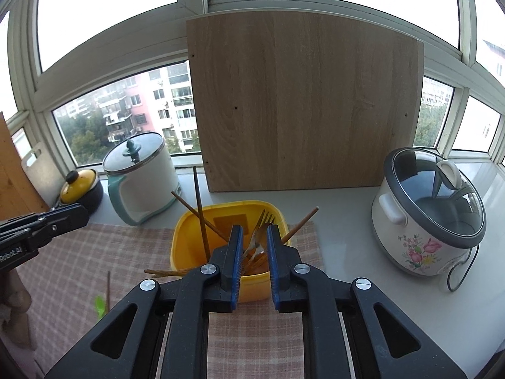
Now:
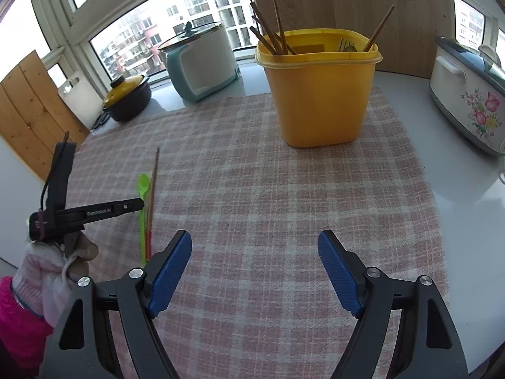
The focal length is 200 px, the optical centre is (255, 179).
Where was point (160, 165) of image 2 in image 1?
[111, 291]
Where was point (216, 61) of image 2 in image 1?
[155, 188]
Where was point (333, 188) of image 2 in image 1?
[243, 342]
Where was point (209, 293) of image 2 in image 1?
out of view
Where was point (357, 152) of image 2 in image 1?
[270, 309]
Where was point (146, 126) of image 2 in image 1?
[97, 237]
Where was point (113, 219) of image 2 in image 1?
[80, 325]
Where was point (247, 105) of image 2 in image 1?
hidden
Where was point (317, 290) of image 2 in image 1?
out of view
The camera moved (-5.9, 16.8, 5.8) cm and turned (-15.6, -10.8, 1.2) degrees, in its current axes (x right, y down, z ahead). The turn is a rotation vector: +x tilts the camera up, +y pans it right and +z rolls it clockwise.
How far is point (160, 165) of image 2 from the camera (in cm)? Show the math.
In image 1: (111, 291)
Lens distortion: too large to triangulate
Estimated depth ≈ 32.5 cm
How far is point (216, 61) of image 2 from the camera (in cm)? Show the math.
In image 1: (155, 188)
Lens distortion: too large to triangulate
Estimated depth ≈ 37.6 cm
